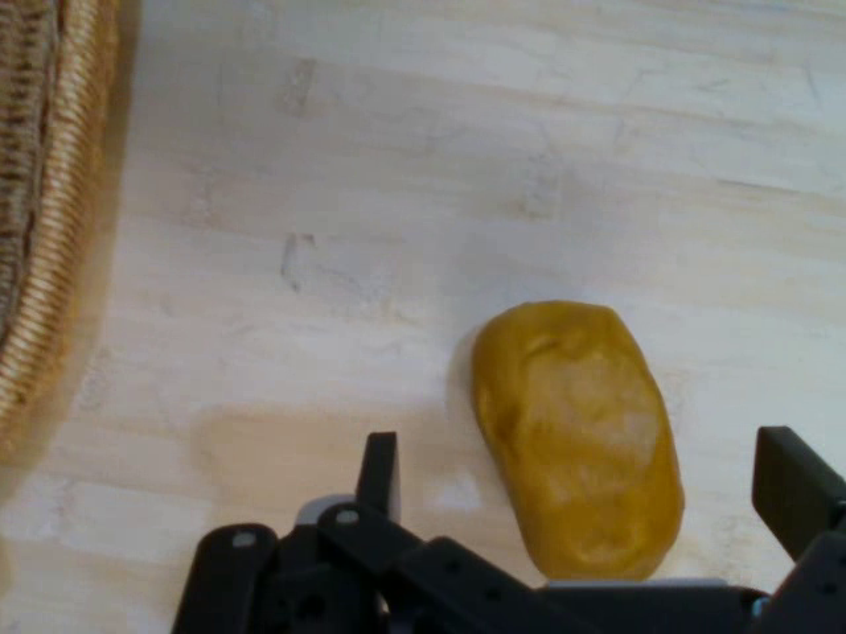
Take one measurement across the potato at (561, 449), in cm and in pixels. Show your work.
True span ≈ 5.4 cm
Endpoints: (500, 474), (665, 409)
Span in the image = √((665 − 500)² + (474 − 409)²) = 177 px
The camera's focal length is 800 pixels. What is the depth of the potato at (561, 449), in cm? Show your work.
Depth = focal length × true span ÷ span in the image = 800 × 5.4 ÷ 177 = 24.4 cm
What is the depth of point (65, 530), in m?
0.29
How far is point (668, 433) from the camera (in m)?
0.25
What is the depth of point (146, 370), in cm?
29.5
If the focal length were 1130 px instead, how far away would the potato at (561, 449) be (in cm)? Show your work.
Depth = focal length × true span ÷ span in the image = 1130 × 5.4 ÷ 177 = 34.5 cm
